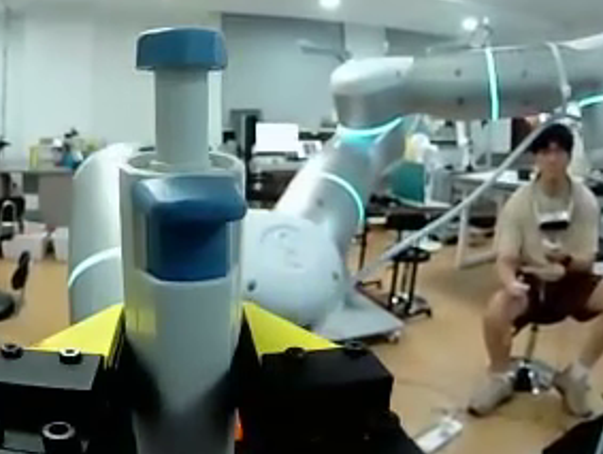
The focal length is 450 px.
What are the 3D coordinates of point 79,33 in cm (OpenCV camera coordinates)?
(-230.6, -204.3, 405.2)

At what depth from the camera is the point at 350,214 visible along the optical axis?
1.737ft

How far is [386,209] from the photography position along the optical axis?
2678mm

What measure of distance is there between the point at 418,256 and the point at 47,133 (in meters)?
3.85

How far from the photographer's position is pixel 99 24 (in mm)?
4217

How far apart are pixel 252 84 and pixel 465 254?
318.3 cm

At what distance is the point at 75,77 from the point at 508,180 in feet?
14.00

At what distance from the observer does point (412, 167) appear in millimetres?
2722

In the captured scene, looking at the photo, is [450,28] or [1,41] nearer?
[1,41]

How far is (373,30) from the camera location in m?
5.79

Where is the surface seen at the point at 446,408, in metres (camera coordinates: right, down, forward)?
(0.690, 0.824, 1.870)

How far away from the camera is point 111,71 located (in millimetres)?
4410

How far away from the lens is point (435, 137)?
5.91 m

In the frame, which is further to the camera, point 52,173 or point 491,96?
point 52,173

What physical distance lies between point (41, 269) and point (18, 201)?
1.05m

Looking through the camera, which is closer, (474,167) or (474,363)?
(474,363)

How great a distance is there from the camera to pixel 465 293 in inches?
129.52
